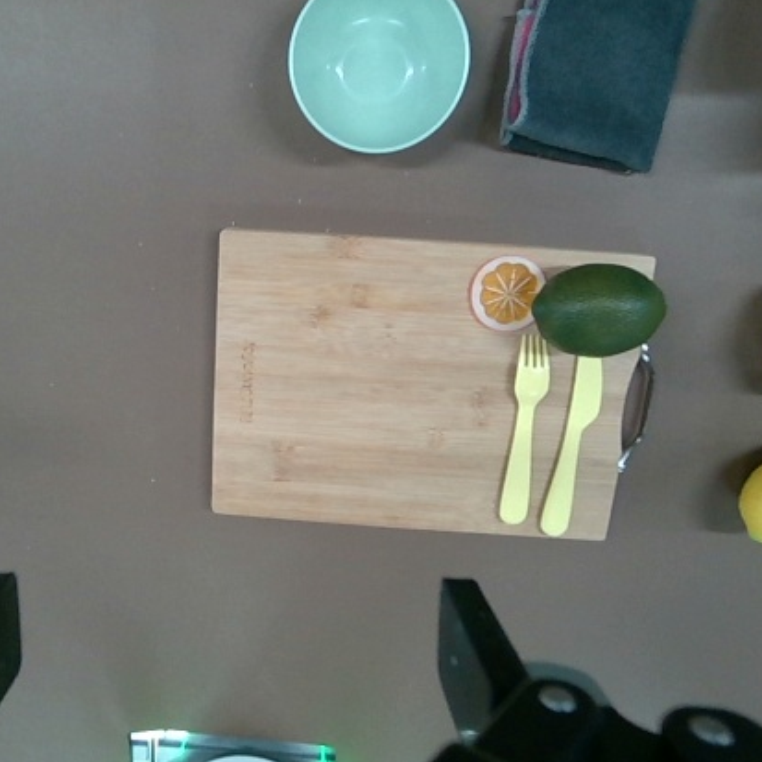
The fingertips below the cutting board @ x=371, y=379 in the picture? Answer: yes
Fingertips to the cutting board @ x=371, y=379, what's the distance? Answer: 411 millimetres
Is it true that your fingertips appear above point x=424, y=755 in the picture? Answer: yes
